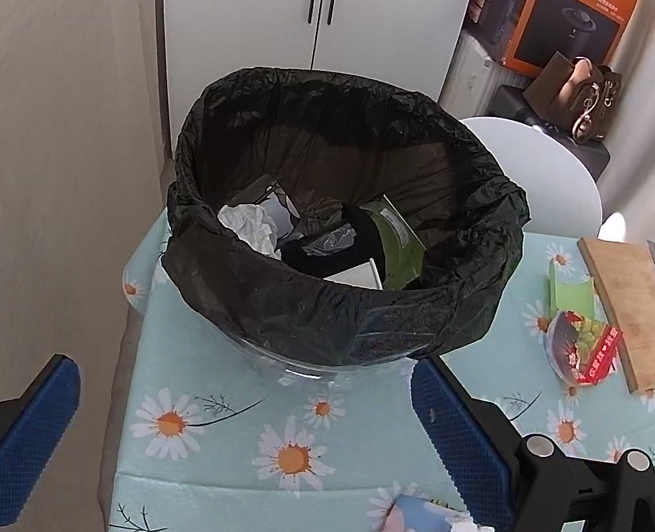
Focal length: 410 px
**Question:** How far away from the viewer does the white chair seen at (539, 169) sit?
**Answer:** 24.3 in.

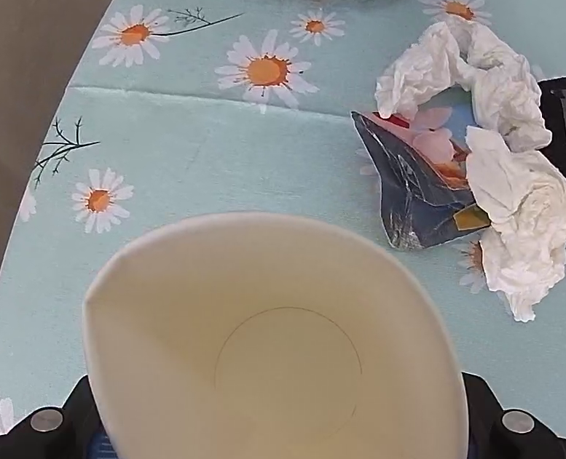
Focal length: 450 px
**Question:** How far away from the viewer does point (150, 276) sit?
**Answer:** 3.1 in.

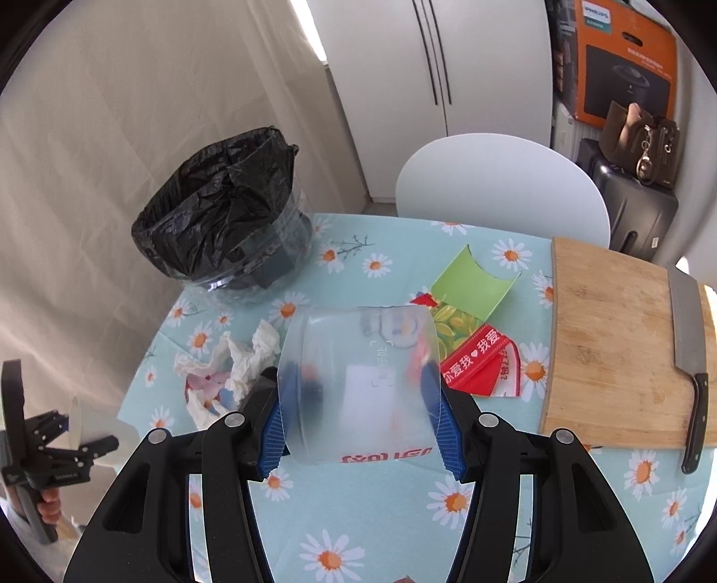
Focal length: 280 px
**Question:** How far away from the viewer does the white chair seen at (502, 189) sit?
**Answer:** 15.2 in.

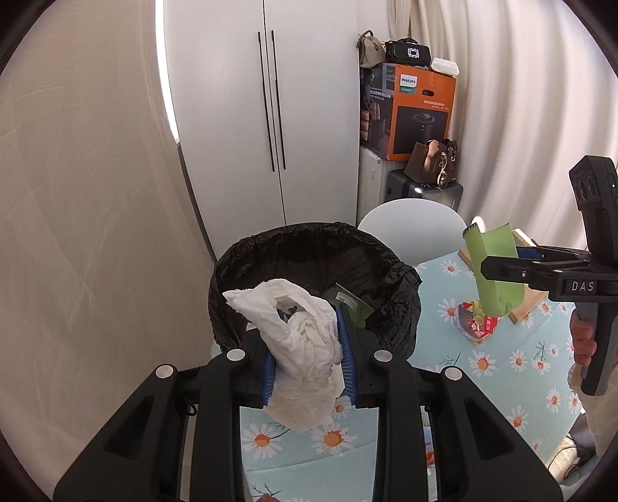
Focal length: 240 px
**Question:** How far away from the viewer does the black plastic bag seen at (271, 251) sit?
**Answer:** 14.3 in.

